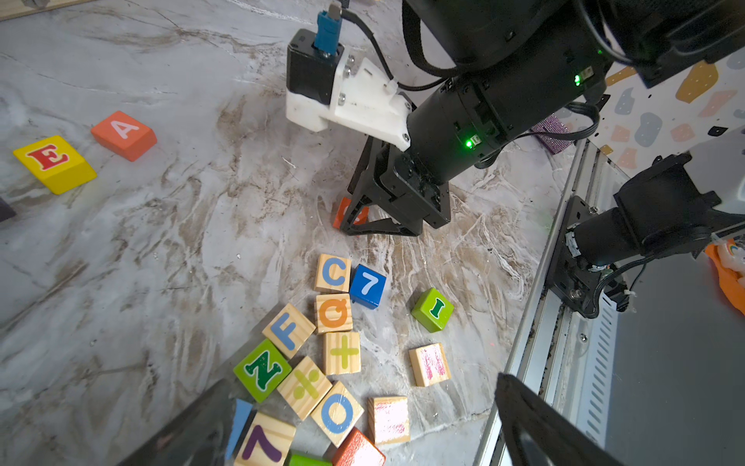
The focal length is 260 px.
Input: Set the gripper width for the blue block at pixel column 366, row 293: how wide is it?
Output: The breadth of the blue block at pixel column 366, row 293 is about 2.9 cm.
